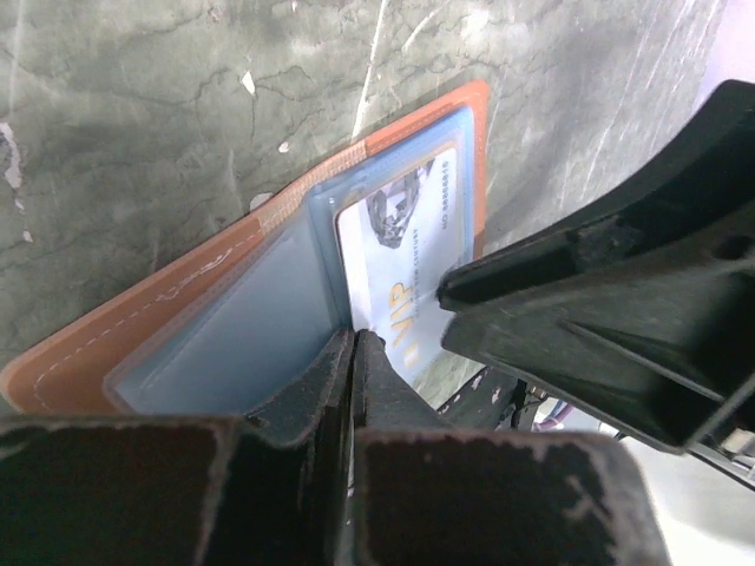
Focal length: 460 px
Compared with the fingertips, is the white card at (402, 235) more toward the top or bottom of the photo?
Top.
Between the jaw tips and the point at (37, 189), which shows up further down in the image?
The jaw tips.
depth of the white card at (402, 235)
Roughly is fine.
15 cm.
